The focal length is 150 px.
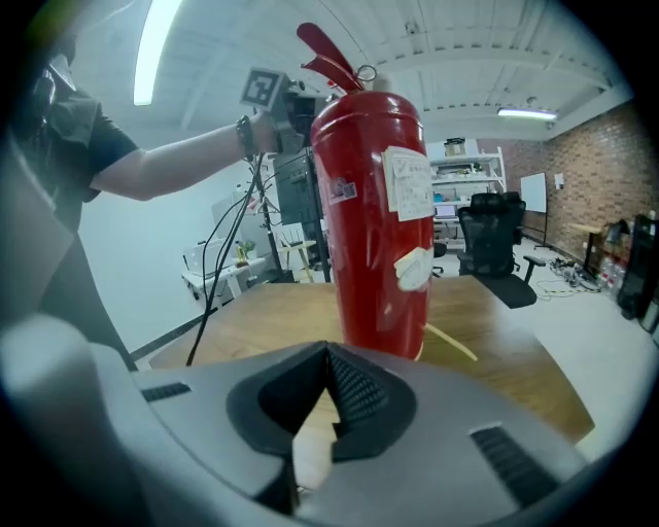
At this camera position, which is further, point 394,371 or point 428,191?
point 428,191

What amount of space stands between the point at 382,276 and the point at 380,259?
0.016 m

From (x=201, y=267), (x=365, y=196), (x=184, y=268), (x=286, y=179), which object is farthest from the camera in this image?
(x=184, y=268)

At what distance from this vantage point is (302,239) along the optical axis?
2388 mm

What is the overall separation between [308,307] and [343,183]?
44.6cm

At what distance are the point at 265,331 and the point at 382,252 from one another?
0.415m

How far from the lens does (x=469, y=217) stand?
100.7 cm

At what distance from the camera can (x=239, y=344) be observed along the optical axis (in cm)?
36.0

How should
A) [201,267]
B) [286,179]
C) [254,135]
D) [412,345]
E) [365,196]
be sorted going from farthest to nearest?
[286,179] > [201,267] > [254,135] > [412,345] > [365,196]

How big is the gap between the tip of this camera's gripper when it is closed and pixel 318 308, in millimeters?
392

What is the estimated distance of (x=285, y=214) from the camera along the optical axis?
1460 millimetres

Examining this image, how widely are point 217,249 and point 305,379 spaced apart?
1434mm

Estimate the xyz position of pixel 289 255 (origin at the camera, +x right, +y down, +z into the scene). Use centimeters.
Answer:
(-61.1, -8.1, 241.0)

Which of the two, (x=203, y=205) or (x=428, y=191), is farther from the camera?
(x=203, y=205)

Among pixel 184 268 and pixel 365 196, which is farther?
pixel 184 268

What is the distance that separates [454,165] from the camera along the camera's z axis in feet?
7.587

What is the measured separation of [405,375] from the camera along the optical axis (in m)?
0.057

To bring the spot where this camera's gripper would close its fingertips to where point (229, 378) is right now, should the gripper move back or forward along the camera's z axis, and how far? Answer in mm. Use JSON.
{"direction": "back", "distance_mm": 57}

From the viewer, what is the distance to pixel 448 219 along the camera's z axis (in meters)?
2.252

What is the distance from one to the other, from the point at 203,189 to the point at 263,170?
999 mm

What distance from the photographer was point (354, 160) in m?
0.113

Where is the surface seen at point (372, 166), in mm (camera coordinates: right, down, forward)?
(35, -76, 110)

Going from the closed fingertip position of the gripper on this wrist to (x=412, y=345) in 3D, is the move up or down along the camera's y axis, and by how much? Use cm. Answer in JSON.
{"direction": "down", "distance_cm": 5.4}

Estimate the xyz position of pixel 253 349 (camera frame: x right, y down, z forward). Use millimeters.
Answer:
(-189, 225, 338)

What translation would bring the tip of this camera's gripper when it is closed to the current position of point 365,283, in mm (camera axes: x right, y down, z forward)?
(42, -31, 40)

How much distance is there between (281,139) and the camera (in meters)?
0.219

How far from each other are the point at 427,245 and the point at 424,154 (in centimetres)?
8.6
